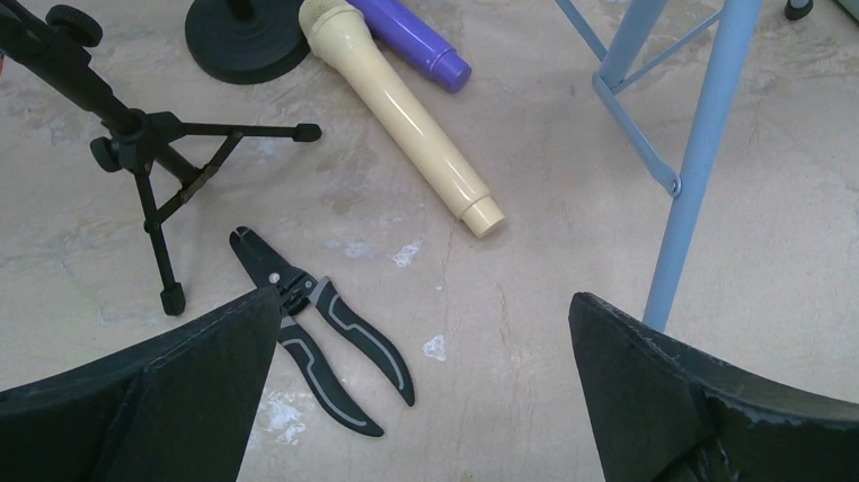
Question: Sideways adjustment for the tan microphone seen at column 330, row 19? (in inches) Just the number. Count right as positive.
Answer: -3.3

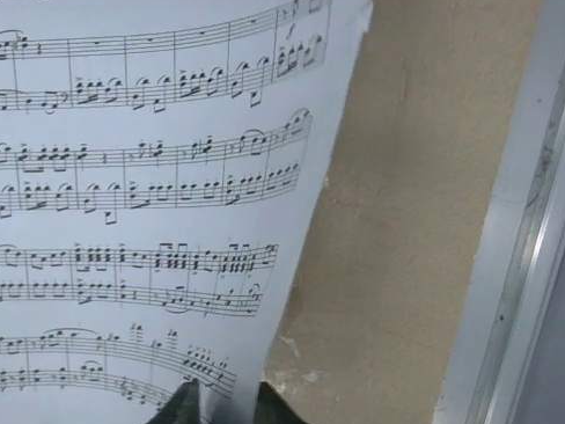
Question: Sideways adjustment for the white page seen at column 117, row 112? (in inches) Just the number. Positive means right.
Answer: -1.7

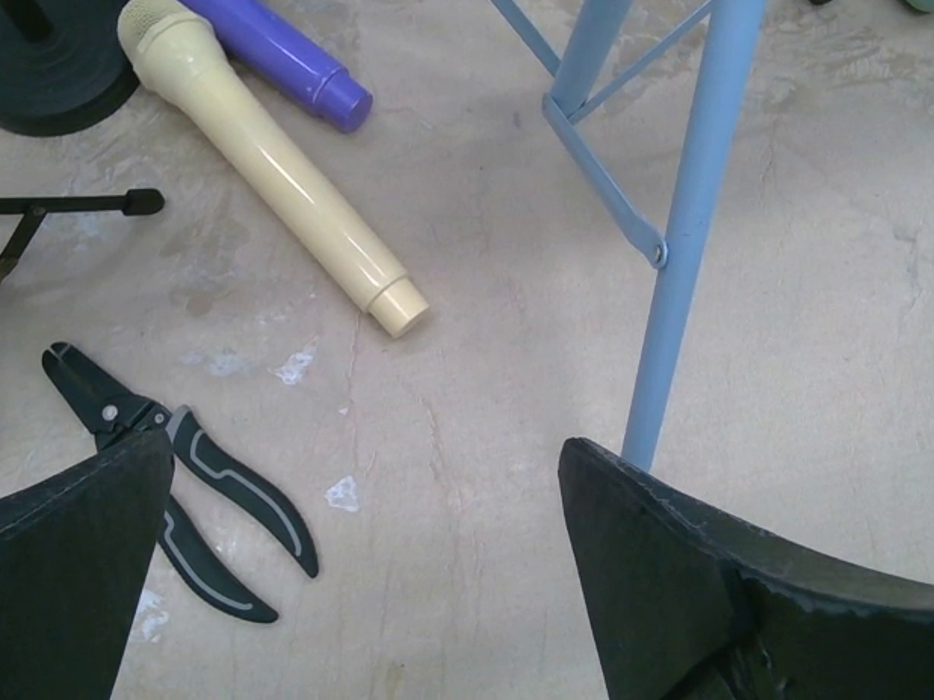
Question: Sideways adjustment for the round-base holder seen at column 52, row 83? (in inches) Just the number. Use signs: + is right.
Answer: -7.4

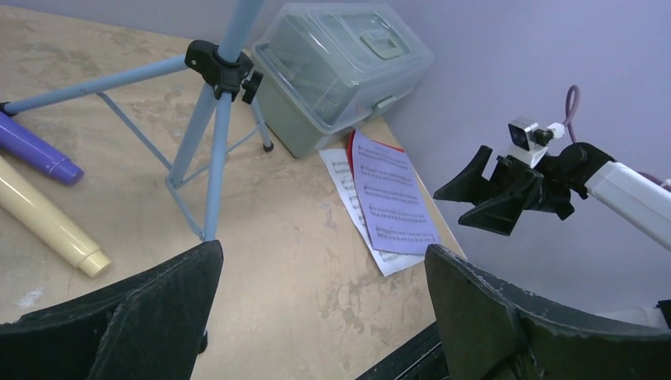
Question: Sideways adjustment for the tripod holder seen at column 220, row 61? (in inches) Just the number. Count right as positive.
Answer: -4.0

